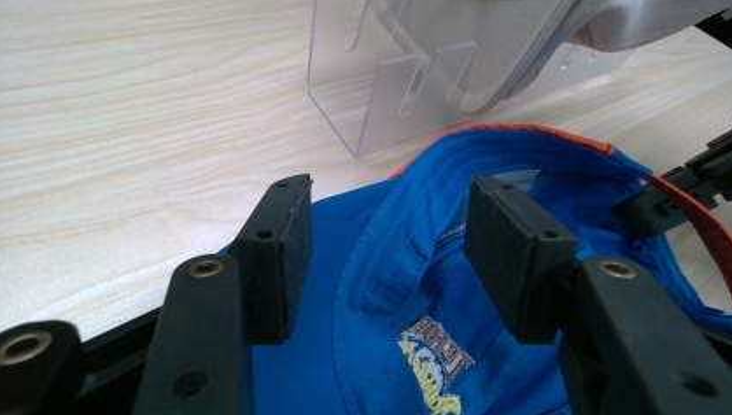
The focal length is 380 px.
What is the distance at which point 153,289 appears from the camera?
165 millimetres

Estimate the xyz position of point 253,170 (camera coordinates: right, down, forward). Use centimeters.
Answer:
(-6.3, -2.0, 21.1)

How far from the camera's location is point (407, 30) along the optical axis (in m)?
0.258

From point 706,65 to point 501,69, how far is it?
0.390m

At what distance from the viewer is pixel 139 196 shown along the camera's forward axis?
0.617ft

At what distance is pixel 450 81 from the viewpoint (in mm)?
219

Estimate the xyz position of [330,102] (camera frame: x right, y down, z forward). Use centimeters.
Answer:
(-2.4, -7.0, 25.3)

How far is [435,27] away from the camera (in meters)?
0.237

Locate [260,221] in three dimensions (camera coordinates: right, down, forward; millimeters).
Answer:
(-24, 3, 86)

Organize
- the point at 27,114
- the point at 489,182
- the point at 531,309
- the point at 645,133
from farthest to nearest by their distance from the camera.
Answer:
the point at 645,133
the point at 27,114
the point at 489,182
the point at 531,309

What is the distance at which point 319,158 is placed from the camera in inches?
8.90

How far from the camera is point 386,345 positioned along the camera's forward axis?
16.3 cm

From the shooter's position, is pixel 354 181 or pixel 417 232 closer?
pixel 417 232

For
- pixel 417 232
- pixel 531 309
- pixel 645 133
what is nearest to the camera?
pixel 531 309

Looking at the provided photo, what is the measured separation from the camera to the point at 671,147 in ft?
1.010

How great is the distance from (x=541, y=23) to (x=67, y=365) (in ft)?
0.558

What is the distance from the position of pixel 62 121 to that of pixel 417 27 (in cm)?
21.8

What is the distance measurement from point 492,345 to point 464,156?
0.293 feet

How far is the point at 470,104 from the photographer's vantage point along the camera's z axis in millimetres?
210

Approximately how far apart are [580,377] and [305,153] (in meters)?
0.187

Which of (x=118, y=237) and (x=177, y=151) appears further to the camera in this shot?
(x=177, y=151)

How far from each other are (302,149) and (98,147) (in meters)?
0.107

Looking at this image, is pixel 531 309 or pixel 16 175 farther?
pixel 16 175
